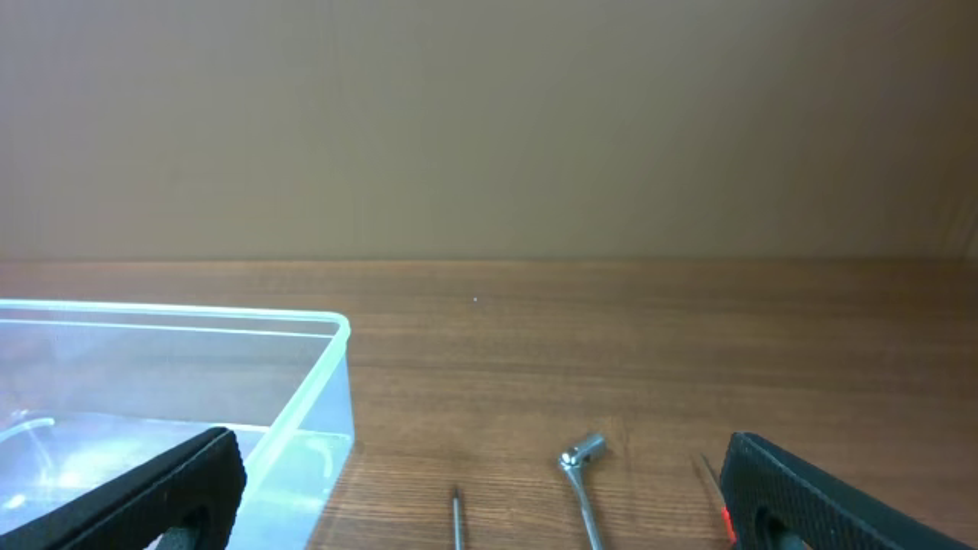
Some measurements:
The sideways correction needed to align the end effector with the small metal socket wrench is 6.5 cm to the right.
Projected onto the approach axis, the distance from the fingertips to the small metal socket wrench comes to 17.5 cm.
